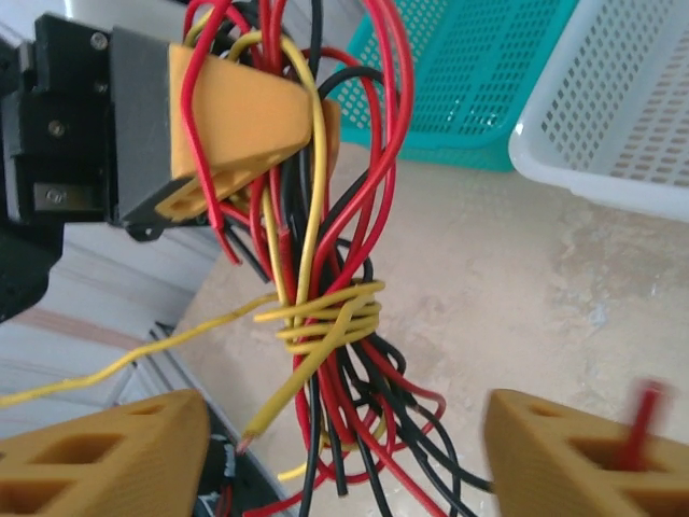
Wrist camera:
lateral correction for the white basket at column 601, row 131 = right
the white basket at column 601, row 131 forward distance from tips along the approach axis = 32.1 cm
